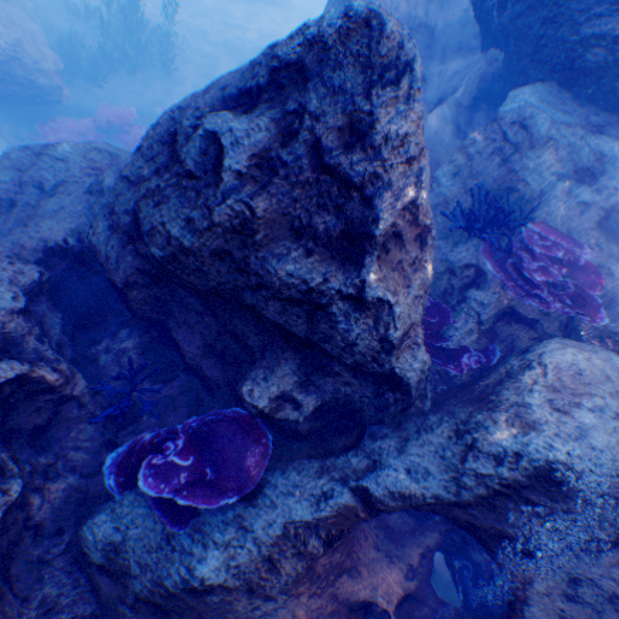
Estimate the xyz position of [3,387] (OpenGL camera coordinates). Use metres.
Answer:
(-2.20, -0.58, -3.48)

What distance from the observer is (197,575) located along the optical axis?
134 inches

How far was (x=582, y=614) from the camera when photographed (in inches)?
137

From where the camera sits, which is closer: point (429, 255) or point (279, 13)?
point (429, 255)

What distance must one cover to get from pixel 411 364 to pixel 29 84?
632 inches

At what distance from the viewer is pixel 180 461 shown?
3746 mm

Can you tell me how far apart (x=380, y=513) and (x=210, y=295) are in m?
2.42

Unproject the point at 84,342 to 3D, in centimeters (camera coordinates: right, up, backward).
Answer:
(-238, -37, -509)

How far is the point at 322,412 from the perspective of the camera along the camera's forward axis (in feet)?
14.4

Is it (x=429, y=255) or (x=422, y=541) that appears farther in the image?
(x=422, y=541)

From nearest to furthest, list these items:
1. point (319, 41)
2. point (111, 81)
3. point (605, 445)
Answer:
point (319, 41), point (605, 445), point (111, 81)

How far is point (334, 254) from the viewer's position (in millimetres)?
3618

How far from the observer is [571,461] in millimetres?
3367

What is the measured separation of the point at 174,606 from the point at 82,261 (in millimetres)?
3521

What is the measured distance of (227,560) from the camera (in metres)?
3.50

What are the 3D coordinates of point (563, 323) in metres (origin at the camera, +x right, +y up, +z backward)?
(3.04, -0.17, -5.15)

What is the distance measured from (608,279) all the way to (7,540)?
254 inches

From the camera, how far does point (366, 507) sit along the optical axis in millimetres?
3757

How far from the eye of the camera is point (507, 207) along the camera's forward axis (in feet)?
17.7

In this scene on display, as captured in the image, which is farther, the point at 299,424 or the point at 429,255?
the point at 299,424

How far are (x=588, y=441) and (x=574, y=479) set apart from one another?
331mm

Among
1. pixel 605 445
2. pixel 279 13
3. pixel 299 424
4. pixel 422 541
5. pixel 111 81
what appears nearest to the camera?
pixel 605 445

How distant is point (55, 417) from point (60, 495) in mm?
687
